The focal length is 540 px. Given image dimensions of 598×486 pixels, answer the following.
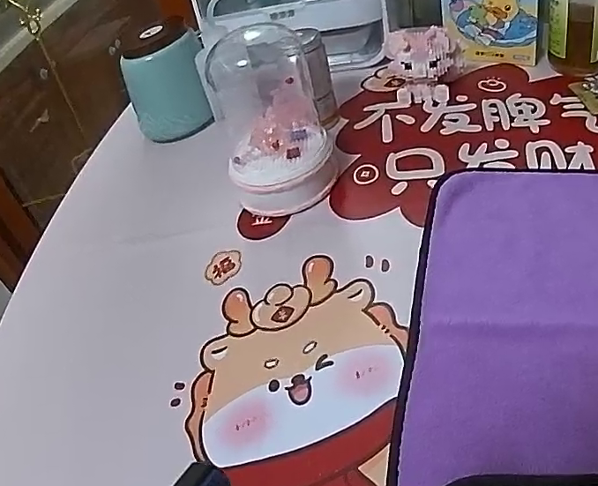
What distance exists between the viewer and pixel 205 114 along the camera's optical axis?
2.207 ft

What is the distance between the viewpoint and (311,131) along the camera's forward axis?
0.528 metres

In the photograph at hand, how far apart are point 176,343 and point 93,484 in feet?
0.452

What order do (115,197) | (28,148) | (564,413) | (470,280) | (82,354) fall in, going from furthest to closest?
(28,148) > (115,197) > (82,354) > (470,280) > (564,413)

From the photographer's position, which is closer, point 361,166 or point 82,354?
point 82,354

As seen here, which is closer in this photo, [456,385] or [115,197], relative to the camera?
[456,385]

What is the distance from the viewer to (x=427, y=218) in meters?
0.464

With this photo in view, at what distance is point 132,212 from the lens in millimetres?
603

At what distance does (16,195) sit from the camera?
1.240 meters

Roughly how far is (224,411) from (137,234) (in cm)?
25.4

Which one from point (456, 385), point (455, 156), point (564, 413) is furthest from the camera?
point (455, 156)

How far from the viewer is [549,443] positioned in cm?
30.1

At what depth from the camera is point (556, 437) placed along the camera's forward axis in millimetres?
303

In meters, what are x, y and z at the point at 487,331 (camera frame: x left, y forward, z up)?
(-0.136, 0.373, -0.064)

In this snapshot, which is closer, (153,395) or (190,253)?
(153,395)

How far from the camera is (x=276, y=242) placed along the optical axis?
19.79 inches

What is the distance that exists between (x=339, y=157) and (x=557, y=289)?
27.5 centimetres

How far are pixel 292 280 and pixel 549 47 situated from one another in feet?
1.460

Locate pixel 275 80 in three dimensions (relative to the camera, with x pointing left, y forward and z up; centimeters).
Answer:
(2.6, 46.9, 14.3)

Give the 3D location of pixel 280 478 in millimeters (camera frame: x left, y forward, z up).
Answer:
(19, 344, -156)

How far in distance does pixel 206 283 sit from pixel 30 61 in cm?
85.4

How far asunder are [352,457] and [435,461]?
56mm

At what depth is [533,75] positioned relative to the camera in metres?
0.609
